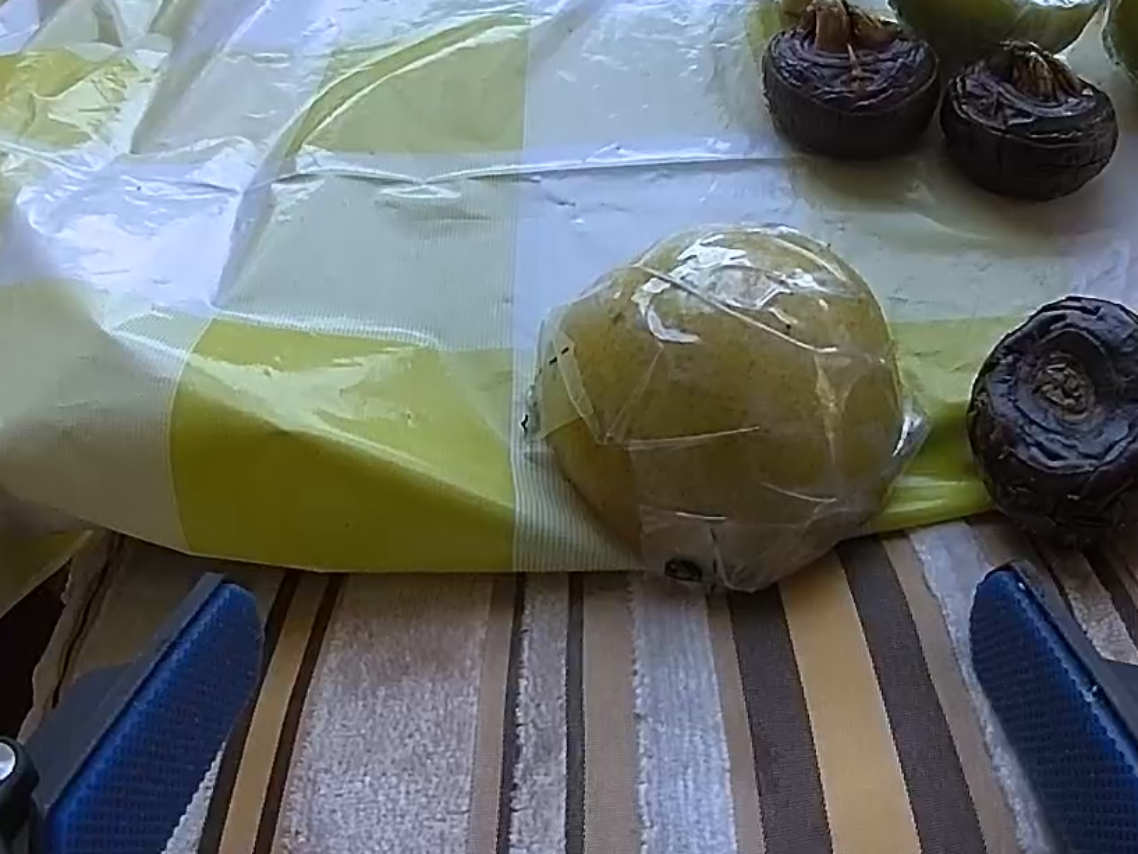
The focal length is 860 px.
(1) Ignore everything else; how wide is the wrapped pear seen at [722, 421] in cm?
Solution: Approx. 5.6cm.
